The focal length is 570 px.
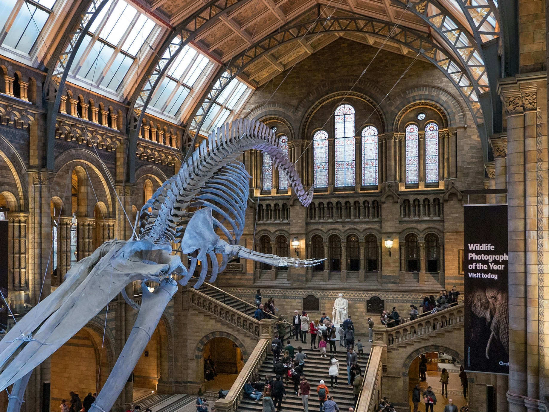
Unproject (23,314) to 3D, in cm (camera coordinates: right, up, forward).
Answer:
(-776, -332, 1664)

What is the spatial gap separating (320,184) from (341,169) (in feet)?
3.98

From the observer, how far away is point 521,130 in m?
9.37

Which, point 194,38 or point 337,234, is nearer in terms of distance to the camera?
point 194,38

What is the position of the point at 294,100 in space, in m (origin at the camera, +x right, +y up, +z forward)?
(0.86, 5.22, 29.52)

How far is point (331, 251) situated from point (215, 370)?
8.27 m

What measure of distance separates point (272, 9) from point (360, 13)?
11.8 ft

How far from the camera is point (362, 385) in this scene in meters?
18.9

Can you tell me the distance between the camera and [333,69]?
28.8 meters

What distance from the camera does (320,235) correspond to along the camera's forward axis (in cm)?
2874

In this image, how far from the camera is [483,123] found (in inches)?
910

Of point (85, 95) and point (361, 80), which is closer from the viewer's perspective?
point (85, 95)

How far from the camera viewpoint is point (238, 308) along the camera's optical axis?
25.2 metres

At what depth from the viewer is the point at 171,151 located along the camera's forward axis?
25.2 metres

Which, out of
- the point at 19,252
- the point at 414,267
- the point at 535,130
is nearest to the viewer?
the point at 535,130

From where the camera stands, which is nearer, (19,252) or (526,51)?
(526,51)

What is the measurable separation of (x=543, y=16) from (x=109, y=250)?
7.72 metres

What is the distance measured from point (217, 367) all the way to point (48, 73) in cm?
1747

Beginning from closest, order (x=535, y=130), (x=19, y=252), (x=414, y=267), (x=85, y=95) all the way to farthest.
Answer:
(x=535, y=130) < (x=19, y=252) < (x=85, y=95) < (x=414, y=267)

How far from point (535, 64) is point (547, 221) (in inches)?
97.2

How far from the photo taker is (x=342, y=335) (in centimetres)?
2374

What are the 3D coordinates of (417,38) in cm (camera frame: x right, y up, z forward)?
(559, 660, 2426)

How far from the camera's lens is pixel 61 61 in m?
18.0
